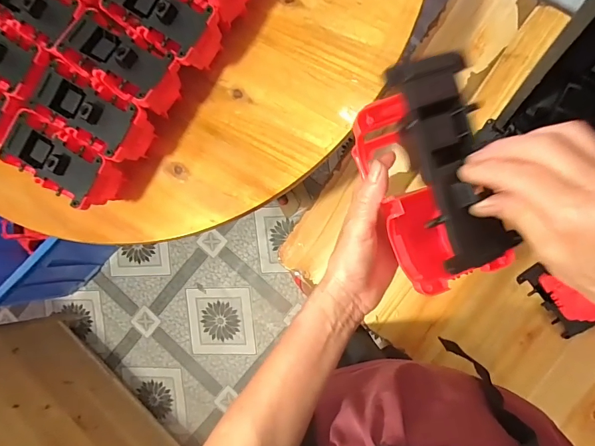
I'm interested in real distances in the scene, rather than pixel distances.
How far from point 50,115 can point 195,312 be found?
2.940ft

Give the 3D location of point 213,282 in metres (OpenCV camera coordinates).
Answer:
(-0.286, 0.204, 1.327)

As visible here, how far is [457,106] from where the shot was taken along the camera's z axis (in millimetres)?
281

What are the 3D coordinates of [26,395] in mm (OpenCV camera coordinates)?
(-705, 452, 1021)

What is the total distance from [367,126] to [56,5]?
21.07 inches

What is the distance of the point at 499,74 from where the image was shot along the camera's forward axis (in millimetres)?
696

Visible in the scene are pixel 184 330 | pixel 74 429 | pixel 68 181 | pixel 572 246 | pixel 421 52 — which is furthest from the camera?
pixel 184 330

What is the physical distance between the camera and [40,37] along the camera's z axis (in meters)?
0.60

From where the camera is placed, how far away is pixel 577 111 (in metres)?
0.58

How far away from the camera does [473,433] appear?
0.28 metres

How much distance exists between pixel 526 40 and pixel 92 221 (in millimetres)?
787

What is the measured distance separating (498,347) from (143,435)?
1041mm

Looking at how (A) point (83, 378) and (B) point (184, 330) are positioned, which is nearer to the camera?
(A) point (83, 378)

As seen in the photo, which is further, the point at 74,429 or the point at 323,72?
the point at 74,429

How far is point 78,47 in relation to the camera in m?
0.56

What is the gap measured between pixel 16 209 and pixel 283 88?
1.602 ft

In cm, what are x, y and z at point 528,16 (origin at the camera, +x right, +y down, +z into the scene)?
(40.6, -36.1, 68.9)

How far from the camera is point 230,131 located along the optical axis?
0.59 m

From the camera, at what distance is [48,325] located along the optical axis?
1277mm

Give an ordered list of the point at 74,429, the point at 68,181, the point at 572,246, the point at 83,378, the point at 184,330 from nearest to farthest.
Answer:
1. the point at 572,246
2. the point at 68,181
3. the point at 74,429
4. the point at 83,378
5. the point at 184,330

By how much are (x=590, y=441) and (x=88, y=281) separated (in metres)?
1.50

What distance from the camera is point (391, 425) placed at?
30.5 cm

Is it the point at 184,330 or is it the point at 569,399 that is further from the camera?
the point at 184,330
